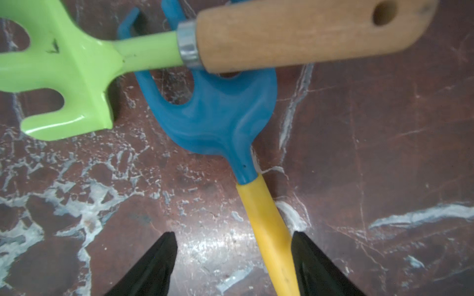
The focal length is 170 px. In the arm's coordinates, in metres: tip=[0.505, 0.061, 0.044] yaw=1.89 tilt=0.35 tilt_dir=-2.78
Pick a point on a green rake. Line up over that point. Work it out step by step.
Green rake: pixel (64, 71)
Where the gripper would land: (234, 216)
Offset right in the image ≈ -0.089 m
Offset up in the image ≈ 0.086 m
Image right, in the arm's axes = (cos(yaw), sin(yaw)) = (cos(1.89), sin(1.89)) = (-0.314, 0.949)
Image up, in the arm's axes = (-sin(yaw), cos(yaw)) = (-0.949, -0.314)
Move = offset right × image right + offset up × image up = -0.089 × (-0.314, 0.949) + 0.086 × (-0.949, -0.314) = (-0.054, -0.111) m
New position = tip + move = (0.505, 0.061) + (-0.054, -0.111) = (0.451, -0.050) m
Length of the move = √((-0.054)² + (-0.111)²) = 0.123 m
Lined up before the move (within 0.02 m)? 0.123 ≥ 0.02, so no
